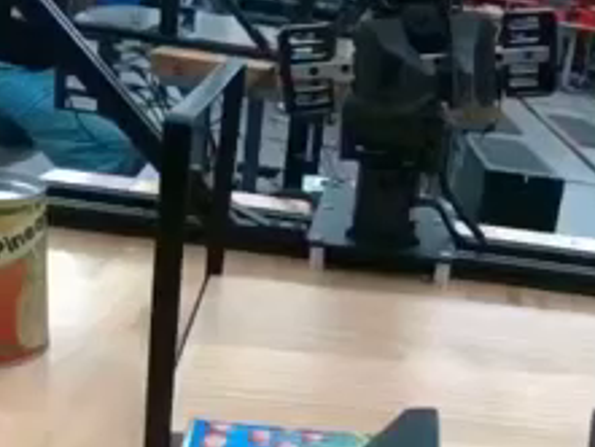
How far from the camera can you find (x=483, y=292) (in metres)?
0.720

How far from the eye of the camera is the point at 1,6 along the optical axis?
0.795 m

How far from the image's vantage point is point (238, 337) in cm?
48.5

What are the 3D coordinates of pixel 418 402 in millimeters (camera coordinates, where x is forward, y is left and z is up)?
(426, -60, -88)

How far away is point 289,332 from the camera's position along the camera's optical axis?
495 mm

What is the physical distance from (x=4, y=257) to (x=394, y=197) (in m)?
0.340

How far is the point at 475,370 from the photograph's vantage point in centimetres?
46.7

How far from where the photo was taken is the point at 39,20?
0.791 meters

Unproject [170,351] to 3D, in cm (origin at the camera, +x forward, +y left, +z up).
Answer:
(36.7, 5.0, -5.2)

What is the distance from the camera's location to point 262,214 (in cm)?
82.3

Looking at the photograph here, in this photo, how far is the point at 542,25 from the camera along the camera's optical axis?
0.589 meters

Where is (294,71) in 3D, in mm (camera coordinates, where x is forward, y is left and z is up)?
(591, -1, 97)

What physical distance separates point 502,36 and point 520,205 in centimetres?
127.7

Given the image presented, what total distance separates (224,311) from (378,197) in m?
0.267

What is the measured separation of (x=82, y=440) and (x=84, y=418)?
0.022 m

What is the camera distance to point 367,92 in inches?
22.62

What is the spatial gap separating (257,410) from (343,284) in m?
0.306

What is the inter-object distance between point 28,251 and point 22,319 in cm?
4.0
